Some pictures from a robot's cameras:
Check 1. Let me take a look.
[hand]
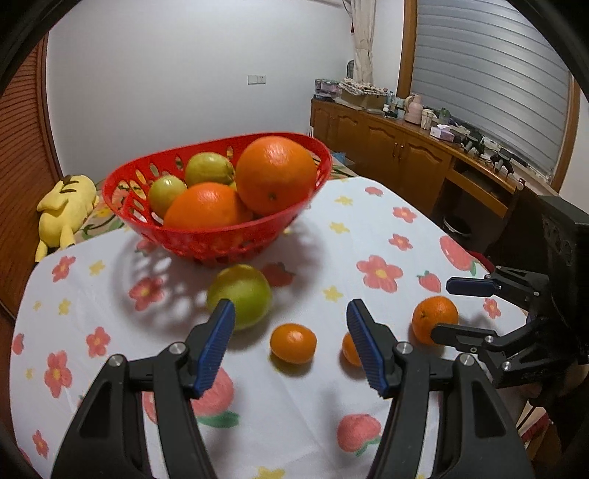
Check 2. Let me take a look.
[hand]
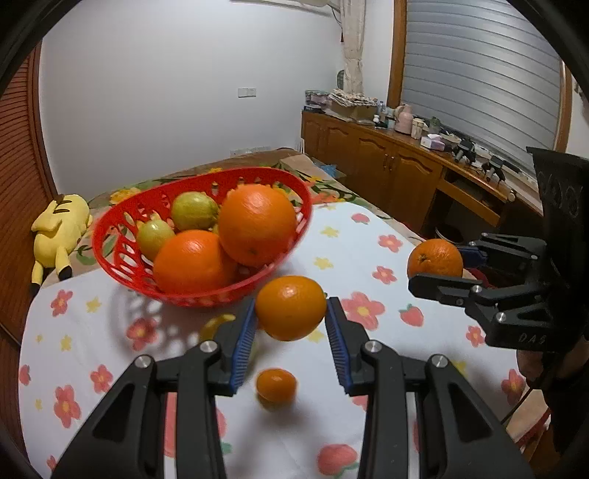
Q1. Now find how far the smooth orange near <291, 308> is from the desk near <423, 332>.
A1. 21.8 cm

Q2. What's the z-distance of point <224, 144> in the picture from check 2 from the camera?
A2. 192.1 cm

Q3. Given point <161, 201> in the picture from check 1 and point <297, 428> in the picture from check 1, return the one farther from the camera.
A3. point <161, 201> in the picture from check 1

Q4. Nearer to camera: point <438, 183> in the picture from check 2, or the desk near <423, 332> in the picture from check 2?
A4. the desk near <423, 332> in the picture from check 2

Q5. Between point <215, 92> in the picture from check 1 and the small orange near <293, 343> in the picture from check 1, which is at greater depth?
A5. point <215, 92> in the picture from check 1

